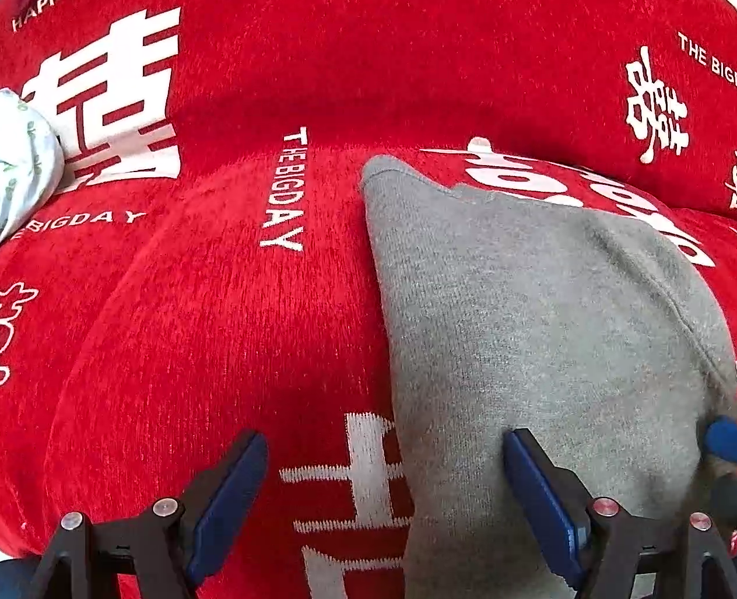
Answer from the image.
lens-to-red sofa cover seen at (219, 347) distance - 7.8 in.
camera-to-spot at (622, 364) distance - 5.3 in.
depth offset the spot at (150, 172) relative to the spot at (450, 290) - 11.7 in.
measured depth of the spot at (253, 536) - 5.4 in.
distance the red sofa cover seen at (219, 347) to the spot at (91, 333) - 5.5 in.
lens-to-spot at (91, 333) distance - 8.9 in.
the spot at (491, 331) depth estimate - 5.4 in.
measured depth of the spot at (533, 441) - 3.9 in.
